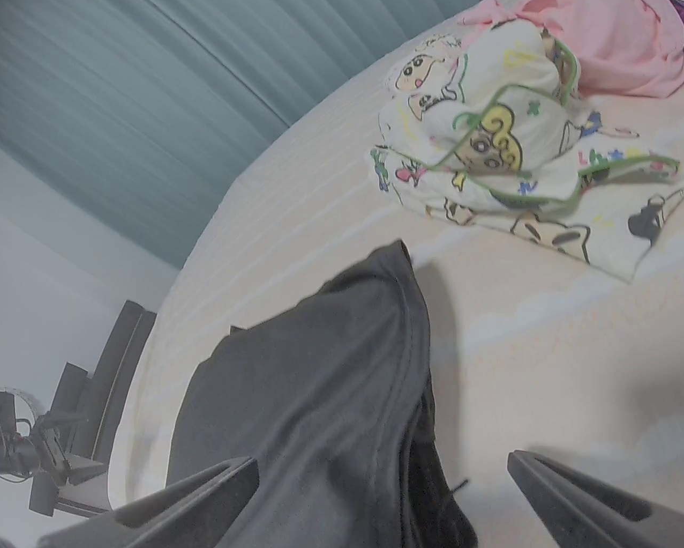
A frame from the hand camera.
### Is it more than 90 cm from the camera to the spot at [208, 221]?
yes

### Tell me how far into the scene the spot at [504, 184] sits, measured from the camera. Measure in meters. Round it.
approximately 0.14 m

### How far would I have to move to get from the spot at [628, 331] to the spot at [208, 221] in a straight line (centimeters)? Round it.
approximately 228 cm

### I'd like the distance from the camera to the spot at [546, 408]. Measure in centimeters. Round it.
approximately 9 cm

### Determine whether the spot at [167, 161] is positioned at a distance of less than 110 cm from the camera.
no

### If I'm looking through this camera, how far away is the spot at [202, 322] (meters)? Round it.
approximately 0.45 m

